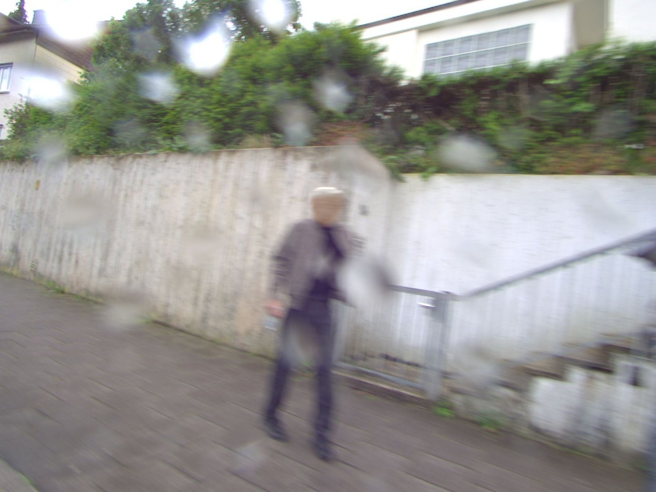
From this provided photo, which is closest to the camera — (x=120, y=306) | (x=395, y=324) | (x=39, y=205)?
(x=395, y=324)

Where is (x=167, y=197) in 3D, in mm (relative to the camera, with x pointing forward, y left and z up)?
(6718, 2659, 766)

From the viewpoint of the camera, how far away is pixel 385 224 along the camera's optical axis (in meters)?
5.84

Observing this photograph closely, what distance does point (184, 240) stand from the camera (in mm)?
6315

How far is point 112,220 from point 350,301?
242 inches

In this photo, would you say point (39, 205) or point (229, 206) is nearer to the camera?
point (229, 206)

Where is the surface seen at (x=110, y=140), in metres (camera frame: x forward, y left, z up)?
(8.53, 4.54, 2.11)

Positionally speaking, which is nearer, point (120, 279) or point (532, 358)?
point (532, 358)

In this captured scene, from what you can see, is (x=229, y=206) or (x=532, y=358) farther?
(x=229, y=206)

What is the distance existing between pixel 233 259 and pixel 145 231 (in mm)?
2126

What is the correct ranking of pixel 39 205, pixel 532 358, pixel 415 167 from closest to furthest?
pixel 532 358
pixel 415 167
pixel 39 205

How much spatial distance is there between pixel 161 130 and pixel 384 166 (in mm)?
4605

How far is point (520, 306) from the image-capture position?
4.88m

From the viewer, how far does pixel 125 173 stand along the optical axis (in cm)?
739

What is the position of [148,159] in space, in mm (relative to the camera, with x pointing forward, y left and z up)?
(7001, 3079, 1432)

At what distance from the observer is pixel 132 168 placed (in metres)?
7.25

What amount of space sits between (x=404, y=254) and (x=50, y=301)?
609cm

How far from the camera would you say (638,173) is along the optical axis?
15.3ft

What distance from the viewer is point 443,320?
4.08 m

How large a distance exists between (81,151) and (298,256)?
24.5ft

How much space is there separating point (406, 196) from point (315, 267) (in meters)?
3.17

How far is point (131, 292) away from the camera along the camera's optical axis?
688 cm

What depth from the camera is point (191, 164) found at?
643 centimetres
